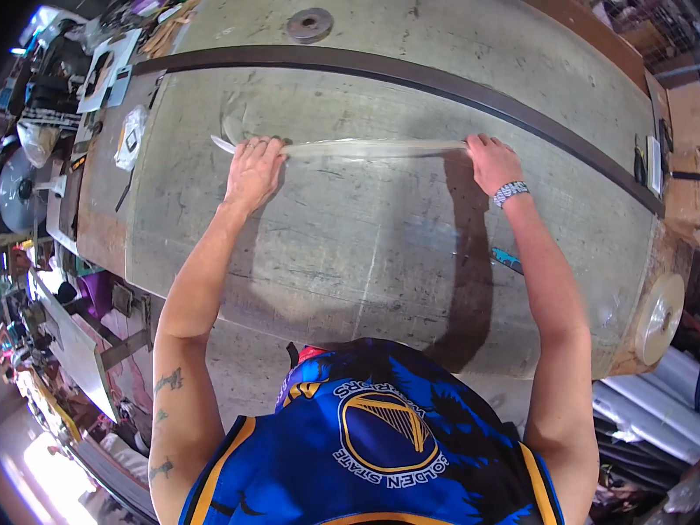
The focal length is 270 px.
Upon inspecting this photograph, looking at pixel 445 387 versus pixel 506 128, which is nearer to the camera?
pixel 445 387

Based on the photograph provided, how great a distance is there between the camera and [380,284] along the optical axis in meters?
0.511

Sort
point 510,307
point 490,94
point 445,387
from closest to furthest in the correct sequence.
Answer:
point 445,387 < point 490,94 < point 510,307

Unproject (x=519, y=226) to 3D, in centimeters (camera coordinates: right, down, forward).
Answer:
(25.3, -5.4, 34.4)

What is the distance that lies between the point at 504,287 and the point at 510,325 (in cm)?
9.5

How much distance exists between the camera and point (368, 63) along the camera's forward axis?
0.433 meters

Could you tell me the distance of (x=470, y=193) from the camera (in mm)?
464

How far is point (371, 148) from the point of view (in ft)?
1.521

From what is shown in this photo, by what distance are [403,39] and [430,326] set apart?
0.610 metres

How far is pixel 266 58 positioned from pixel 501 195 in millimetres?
544

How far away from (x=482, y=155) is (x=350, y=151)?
0.768 ft

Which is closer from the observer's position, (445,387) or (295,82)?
(445,387)

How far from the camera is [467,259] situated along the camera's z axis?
49.4cm

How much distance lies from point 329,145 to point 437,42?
34.0 cm

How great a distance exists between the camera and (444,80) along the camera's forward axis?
426mm

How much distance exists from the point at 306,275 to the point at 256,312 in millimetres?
139

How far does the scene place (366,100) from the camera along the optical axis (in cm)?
44.8

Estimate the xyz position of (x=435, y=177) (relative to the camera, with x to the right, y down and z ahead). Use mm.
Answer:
(157, -158, 466)

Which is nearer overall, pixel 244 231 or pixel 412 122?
pixel 412 122

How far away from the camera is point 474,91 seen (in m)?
0.420

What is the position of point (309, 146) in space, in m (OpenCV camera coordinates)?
(-0.078, -0.214, 0.465)

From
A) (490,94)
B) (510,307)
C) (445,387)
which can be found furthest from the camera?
(510,307)

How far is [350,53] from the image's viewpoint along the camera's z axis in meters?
0.429
